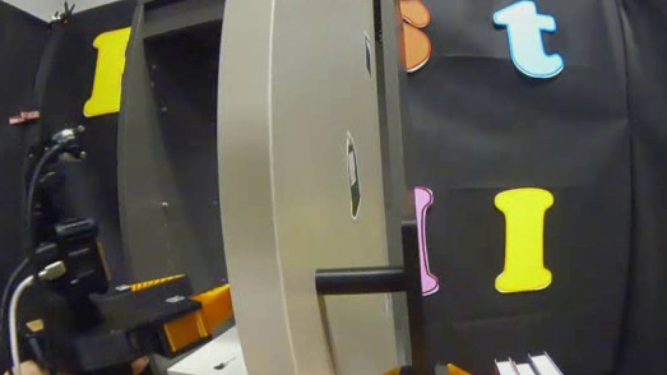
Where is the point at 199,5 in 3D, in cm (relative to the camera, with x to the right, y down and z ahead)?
(-23.0, -32.5, 58.0)

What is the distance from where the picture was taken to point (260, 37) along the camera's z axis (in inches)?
4.33

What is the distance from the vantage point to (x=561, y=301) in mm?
973

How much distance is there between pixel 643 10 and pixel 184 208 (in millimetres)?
1383

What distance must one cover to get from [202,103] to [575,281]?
1.065 metres

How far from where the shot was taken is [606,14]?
41.27 inches

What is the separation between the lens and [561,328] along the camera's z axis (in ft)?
3.162

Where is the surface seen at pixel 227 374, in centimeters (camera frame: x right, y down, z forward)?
(-17.0, 30.9, 53.9)

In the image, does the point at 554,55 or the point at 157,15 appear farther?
the point at 554,55

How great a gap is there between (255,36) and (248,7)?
0.013 meters

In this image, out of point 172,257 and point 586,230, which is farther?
point 586,230

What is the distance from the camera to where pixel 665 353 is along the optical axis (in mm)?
709

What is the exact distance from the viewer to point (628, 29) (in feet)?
3.241

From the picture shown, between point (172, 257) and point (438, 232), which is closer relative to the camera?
point (172, 257)

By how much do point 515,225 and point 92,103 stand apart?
1.350m

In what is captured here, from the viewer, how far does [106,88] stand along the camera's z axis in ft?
3.737

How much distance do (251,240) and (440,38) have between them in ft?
3.829

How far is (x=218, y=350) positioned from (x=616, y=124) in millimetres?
1215

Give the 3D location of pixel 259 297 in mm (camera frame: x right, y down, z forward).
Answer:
(-21, 34, 108)

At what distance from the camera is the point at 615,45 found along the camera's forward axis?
1026mm

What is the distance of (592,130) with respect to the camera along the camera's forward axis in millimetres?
1006
